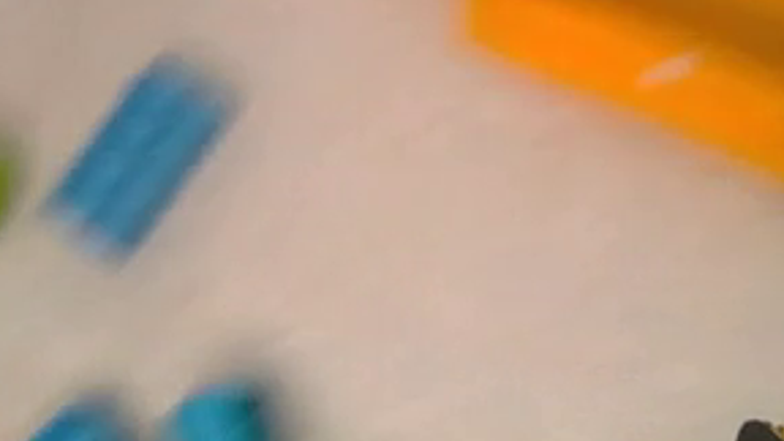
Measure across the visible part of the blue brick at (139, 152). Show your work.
Physical size ≈ 3.5 cm
Edges: (102, 126), (184, 184)
Size in pixels = sqrt((184 - 102)^2 + (184 - 126)^2) = 100 px
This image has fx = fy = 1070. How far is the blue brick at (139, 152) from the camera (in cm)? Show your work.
Depth = focal length * physical size / size in pixels = 1070 * 3.5 / 100 = 37.5 cm
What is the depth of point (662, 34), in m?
0.30
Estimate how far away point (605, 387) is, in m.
0.32
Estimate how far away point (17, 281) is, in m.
0.39
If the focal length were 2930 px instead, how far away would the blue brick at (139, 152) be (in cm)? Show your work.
Depth = focal length * physical size / size in pixels = 2930 * 3.5 / 100 = 102.5 cm
